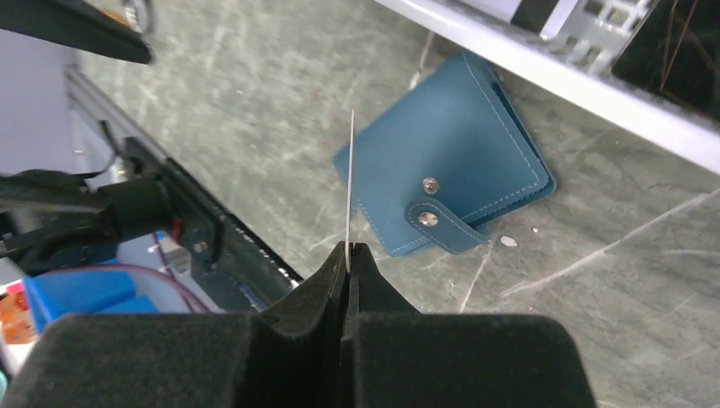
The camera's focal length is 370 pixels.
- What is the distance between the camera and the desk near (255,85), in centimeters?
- 28.5 cm
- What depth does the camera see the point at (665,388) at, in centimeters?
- 16.6 cm
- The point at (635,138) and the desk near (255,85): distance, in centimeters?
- 24.8 cm
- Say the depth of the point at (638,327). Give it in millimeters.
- 166 mm
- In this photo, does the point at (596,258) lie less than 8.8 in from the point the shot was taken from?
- Yes
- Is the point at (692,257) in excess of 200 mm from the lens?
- No
